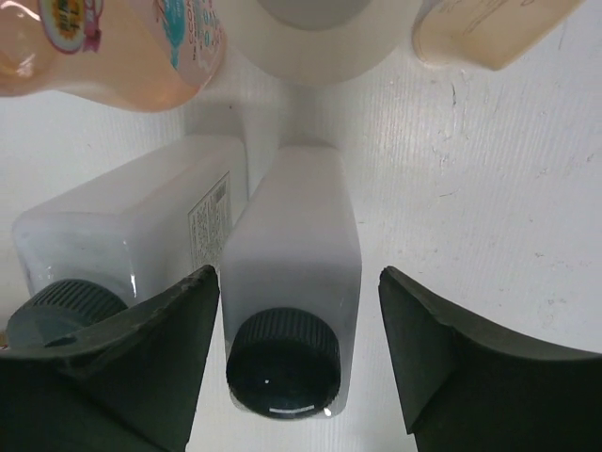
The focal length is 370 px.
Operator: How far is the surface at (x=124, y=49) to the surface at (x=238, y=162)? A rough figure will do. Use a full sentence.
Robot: A straight line from the surface at (x=124, y=49) to the surface at (x=238, y=162) would be 12cm long.
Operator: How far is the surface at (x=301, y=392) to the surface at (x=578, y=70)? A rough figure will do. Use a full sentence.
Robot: A straight line from the surface at (x=301, y=392) to the surface at (x=578, y=70) would be 26cm long.
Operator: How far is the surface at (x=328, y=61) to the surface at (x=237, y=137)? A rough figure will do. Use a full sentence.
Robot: A straight line from the surface at (x=328, y=61) to the surface at (x=237, y=137) would be 15cm long.
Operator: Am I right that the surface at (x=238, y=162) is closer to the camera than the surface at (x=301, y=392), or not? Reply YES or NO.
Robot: NO
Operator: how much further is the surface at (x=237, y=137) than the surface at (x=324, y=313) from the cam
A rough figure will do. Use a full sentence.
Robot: The front-to-back separation from the surface at (x=324, y=313) back to the surface at (x=237, y=137) is 14cm.
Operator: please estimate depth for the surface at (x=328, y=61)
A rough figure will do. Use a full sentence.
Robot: The camera is separated from the surface at (x=328, y=61) by 12cm.
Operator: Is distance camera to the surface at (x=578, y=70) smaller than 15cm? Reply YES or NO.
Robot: NO
